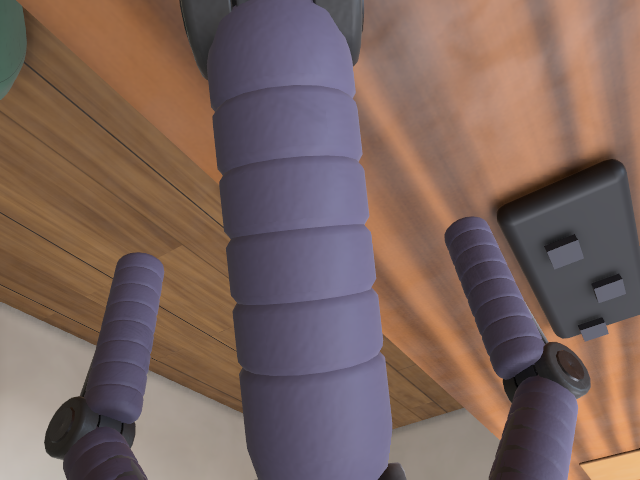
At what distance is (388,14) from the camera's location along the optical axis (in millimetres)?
225

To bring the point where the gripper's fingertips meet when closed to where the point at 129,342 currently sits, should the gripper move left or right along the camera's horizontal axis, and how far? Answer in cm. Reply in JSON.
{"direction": "left", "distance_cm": 4.3}

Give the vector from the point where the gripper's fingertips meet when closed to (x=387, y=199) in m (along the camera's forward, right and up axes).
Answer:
(0.183, 0.049, 0.008)

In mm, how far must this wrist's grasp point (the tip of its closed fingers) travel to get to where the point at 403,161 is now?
173

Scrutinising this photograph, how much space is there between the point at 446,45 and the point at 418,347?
0.991 ft

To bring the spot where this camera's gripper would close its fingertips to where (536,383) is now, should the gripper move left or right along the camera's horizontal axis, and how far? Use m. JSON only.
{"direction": "right", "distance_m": 0.057}

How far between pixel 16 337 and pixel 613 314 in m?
1.698

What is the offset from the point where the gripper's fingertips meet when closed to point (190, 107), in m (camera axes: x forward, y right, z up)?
(0.121, -0.060, 0.050)

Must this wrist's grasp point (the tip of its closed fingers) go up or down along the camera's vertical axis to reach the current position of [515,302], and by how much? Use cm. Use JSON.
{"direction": "down", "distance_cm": 3.4}

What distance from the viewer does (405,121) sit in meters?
0.271

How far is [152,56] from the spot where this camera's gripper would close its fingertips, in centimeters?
14.0

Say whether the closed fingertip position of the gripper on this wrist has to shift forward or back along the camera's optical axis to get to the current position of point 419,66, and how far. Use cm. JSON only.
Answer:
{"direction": "forward", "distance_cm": 11.5}

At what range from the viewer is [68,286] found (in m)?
1.553

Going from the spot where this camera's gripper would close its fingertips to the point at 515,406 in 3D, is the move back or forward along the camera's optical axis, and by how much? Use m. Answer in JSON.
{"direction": "back", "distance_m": 0.019}

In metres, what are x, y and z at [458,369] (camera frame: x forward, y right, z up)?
(0.511, 0.143, -0.134)

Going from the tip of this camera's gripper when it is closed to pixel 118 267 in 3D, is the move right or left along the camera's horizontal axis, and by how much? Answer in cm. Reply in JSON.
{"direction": "left", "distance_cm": 5.2}

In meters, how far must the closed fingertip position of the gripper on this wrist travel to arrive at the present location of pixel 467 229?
0.054

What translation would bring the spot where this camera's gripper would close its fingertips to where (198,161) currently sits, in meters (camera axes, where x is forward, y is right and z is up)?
(0.147, -0.062, 0.027)

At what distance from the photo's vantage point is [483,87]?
259 millimetres

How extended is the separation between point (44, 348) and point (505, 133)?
175.3 centimetres
